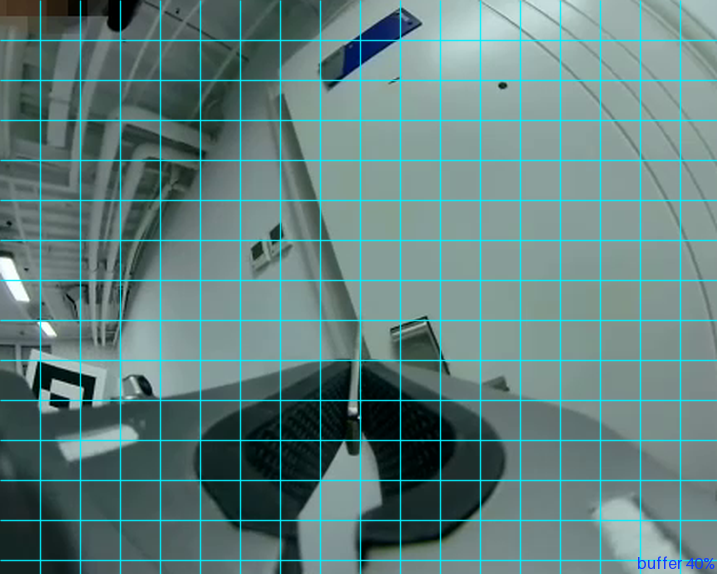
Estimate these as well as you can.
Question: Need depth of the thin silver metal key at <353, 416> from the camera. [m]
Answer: 0.097 m

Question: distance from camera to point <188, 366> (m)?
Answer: 1.158 m

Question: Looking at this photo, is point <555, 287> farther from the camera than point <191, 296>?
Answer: no

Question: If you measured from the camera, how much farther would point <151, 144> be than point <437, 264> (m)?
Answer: 0.431 m

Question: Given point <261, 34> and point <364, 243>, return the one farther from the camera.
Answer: point <261, 34>

